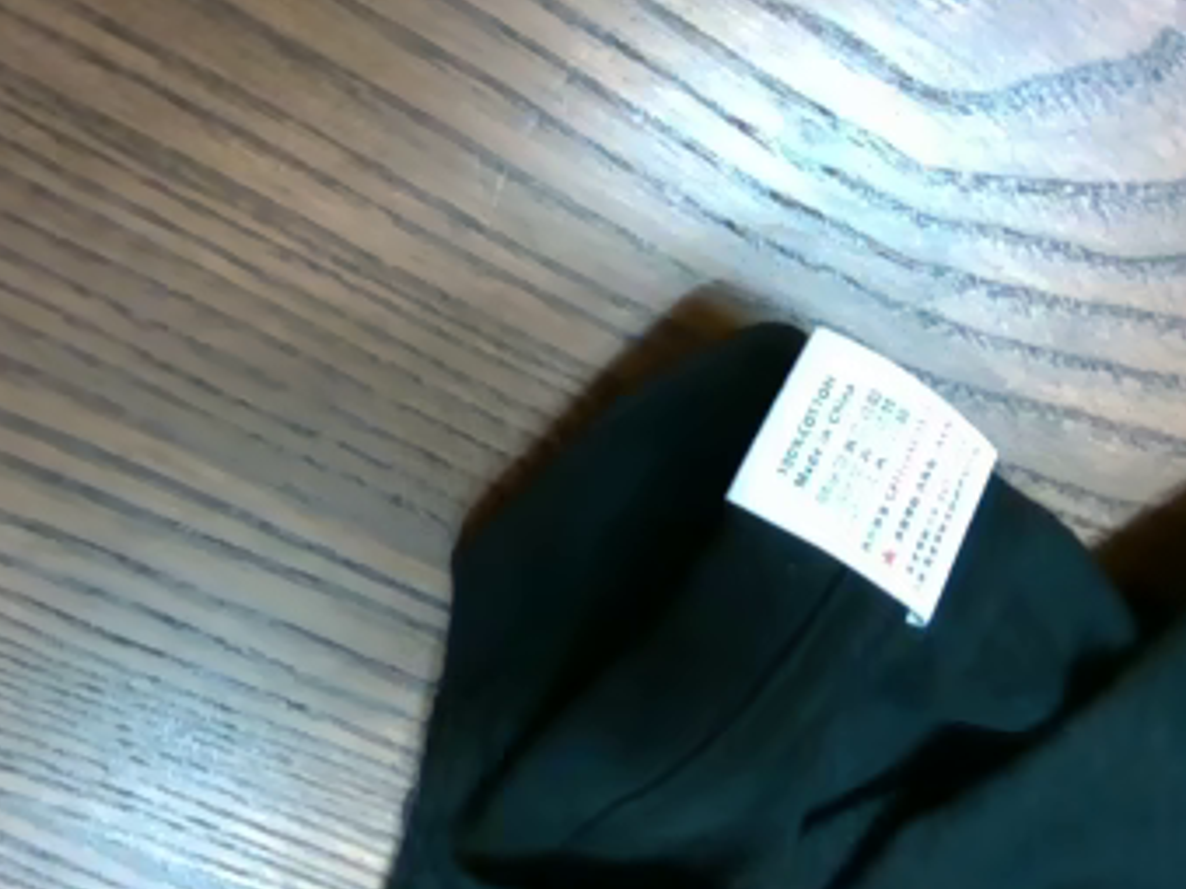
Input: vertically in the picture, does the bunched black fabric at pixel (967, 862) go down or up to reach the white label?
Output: up
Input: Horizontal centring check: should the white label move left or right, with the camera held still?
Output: left
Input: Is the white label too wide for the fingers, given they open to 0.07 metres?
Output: no
